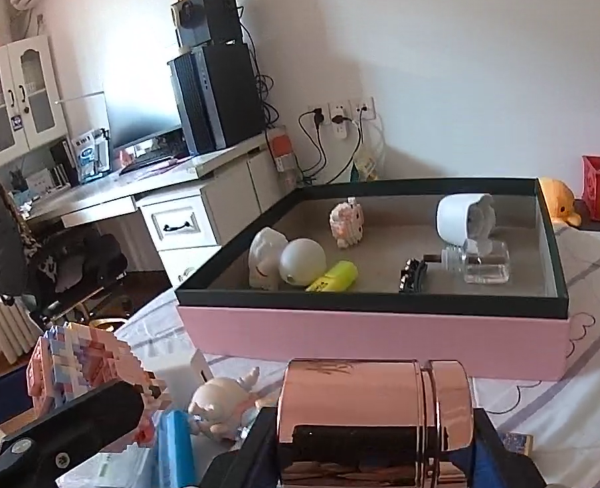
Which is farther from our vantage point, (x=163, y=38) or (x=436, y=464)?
(x=163, y=38)

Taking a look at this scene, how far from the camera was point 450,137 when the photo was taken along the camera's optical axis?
1.34m

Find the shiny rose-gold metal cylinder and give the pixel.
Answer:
(371, 432)

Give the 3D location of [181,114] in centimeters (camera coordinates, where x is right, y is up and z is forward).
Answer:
(-42.6, 46.1, 135.8)

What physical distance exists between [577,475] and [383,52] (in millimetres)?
1433

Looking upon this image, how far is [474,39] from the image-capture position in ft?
3.83

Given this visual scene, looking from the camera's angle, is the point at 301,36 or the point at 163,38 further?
the point at 163,38

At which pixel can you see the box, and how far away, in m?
[378,332], 0.246 m

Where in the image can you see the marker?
(335, 277)

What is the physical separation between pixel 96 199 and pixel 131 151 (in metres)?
0.64

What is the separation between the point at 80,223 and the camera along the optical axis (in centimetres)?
154.0

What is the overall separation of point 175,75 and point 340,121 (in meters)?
0.61

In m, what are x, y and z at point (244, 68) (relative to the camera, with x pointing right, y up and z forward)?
(-0.223, 0.655, 1.428)

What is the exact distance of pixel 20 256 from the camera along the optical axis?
1.44m

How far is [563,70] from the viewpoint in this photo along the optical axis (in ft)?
3.50

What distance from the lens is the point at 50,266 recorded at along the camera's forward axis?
160.8cm

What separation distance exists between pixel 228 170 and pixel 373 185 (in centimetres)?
93.0

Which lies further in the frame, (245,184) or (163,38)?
(163,38)

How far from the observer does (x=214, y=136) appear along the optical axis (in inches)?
54.07

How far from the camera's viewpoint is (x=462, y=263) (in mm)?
320
